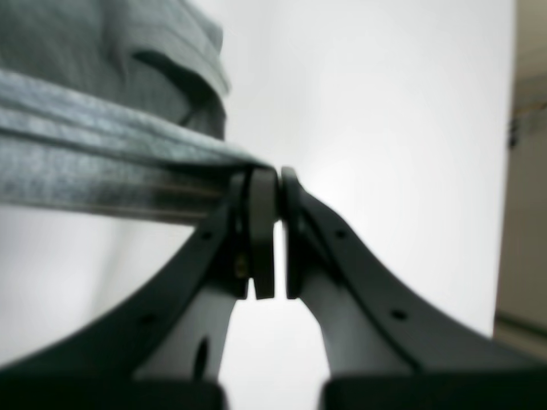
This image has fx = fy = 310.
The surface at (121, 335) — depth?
5.4 centimeters
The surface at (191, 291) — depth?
6.5 centimeters
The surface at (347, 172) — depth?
29.2 centimeters
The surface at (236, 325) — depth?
25.9 centimeters
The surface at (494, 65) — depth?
36.9 centimeters
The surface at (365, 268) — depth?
7.1 centimeters
